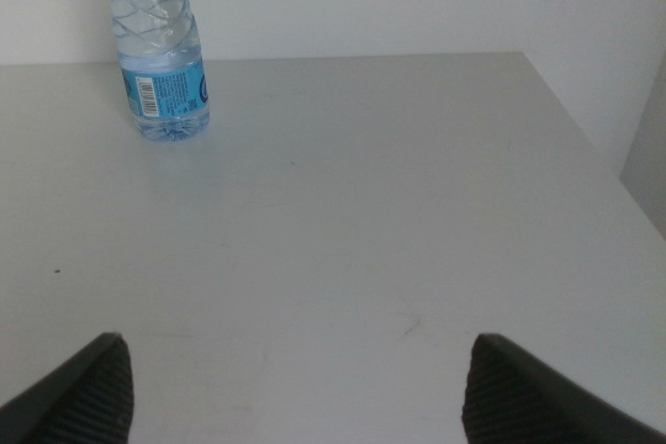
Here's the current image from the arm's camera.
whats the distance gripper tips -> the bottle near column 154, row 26 approximately 0.356 meters
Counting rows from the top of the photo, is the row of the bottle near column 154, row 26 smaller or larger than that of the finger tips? smaller
